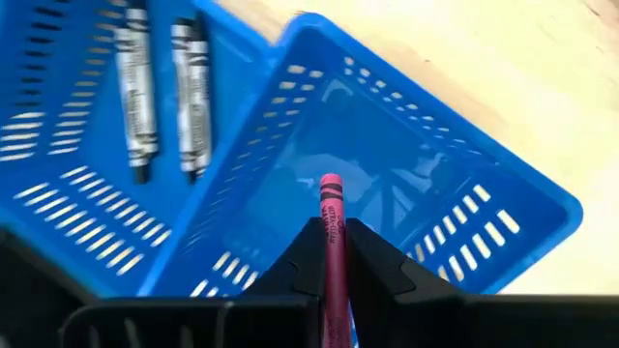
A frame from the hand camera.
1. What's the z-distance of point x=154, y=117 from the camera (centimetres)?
Around 18.2 cm.
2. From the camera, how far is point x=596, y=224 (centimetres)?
Estimated at 14.6 cm.
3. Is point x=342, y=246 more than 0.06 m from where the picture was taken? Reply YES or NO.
YES.
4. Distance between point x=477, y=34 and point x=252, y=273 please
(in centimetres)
The distance is about 17.5 cm.
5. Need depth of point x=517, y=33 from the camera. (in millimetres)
About 131 mm.
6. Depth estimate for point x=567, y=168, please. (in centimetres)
About 14.2 cm from the camera.
